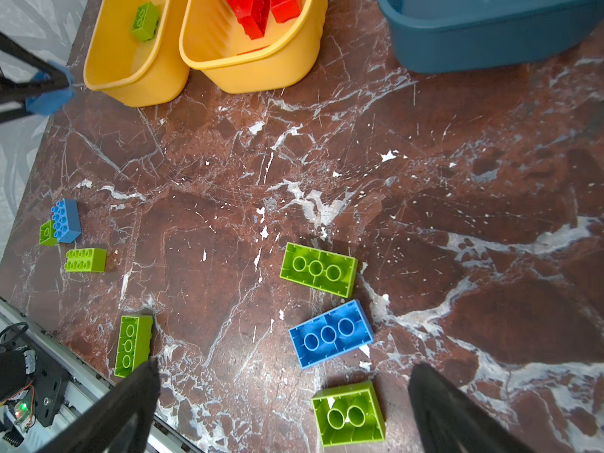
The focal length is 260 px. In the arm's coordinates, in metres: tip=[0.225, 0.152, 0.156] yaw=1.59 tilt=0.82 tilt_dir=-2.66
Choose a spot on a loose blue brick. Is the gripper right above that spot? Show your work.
Loose blue brick: pixel (331, 333)
Where the gripper would land: (345, 331)
Gap right in the image ~ -0.014 m
Gap up in the image ~ -0.003 m
Image right, in the arm's axes = (cos(yaw), sin(yaw)) = (cos(1.59), sin(1.59)) = (-0.019, 1.000)
Image up, in the arm's axes = (-sin(yaw), cos(yaw)) = (-1.000, -0.019)
Move = gap right * image right + gap up * image up = -0.014 * (-0.019, 1.000) + (-0.003) * (-1.000, -0.019) = (0.003, -0.014) m
New position = tip + move = (0.225, 0.152) + (0.003, -0.014) = (0.228, 0.138) m
Distance to move = sqrt(0.003**2 + (-0.014)**2) = 0.014 m
Lined up (within 0.02 m)? 0.014 < 0.02, so yes
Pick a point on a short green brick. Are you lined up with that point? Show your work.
Short green brick: pixel (349, 413)
Where the gripper would land: (345, 331)
Gap right in the image ~ -0.001 m
Gap up in the image ~ -0.055 m
Image right, in the arm's axes = (cos(yaw), sin(yaw)) = (cos(1.59), sin(1.59)) = (-0.019, 1.000)
Image up, in the arm's axes = (-sin(yaw), cos(yaw)) = (-1.000, -0.019)
Move = gap right * image right + gap up * image up = -0.001 * (-0.019, 1.000) + (-0.055) * (-1.000, -0.019) = (0.055, 0.000) m
New position = tip + move = (0.225, 0.152) + (0.055, 0.000) = (0.280, 0.152) m
Distance to move = sqrt(0.055**2 + 0.000**2) = 0.055 m
Lined up (within 0.02 m)? 0.055 >= 0.02, so no
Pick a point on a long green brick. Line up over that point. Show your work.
Long green brick: pixel (318, 268)
Where the gripper would land: (345, 331)
Gap right in the image ~ -0.023 m
Gap up in the image ~ 0.048 m
Image right, in the arm's axes = (cos(yaw), sin(yaw)) = (cos(1.59), sin(1.59)) = (-0.019, 1.000)
Image up, in the arm's axes = (-sin(yaw), cos(yaw)) = (-1.000, -0.019)
Move = gap right * image right + gap up * image up = -0.023 * (-0.019, 1.000) + 0.048 * (-1.000, -0.019) = (-0.048, -0.024) m
New position = tip + move = (0.225, 0.152) + (-0.048, -0.024) = (0.177, 0.128) m
Distance to move = sqrt((-0.048)**2 + (-0.024)**2) = 0.054 m
Lined up before the move (within 0.02 m)? 0.054 >= 0.02, so no
